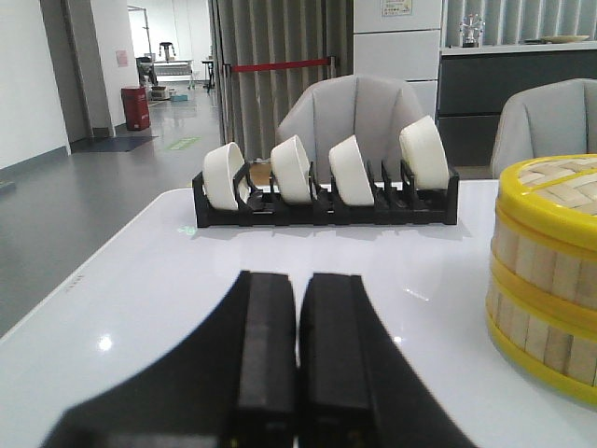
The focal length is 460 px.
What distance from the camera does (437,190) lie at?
0.713m

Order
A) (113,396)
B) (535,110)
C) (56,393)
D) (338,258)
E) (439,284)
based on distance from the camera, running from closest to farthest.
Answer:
1. (113,396)
2. (56,393)
3. (439,284)
4. (338,258)
5. (535,110)

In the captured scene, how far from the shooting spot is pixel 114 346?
445mm

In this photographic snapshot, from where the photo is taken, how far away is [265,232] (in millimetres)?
702

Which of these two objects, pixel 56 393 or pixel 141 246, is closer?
pixel 56 393

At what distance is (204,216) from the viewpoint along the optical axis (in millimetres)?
726

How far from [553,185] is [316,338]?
0.347 m

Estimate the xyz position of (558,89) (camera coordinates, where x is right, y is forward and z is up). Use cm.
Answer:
(60.1, 107.1, 26.5)

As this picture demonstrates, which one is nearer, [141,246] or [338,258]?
[338,258]

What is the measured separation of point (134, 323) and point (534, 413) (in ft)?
1.233

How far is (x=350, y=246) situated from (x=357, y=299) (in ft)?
1.750

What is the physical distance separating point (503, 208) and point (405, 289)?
0.167 meters

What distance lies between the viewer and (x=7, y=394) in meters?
0.387

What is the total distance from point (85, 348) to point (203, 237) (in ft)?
0.885

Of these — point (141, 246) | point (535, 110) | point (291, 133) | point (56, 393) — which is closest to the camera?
point (56, 393)

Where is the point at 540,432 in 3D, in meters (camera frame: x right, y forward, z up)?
(0.172, 0.328, -0.163)

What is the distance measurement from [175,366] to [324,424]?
0.092ft

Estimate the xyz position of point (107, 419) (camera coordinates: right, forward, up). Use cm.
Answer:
(-2.8, 6.7, -3.2)

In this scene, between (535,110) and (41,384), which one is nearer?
(41,384)

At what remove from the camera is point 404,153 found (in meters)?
0.722

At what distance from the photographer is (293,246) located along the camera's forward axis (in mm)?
647

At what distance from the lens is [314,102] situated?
5.179ft

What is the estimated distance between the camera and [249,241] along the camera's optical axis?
67.4 cm
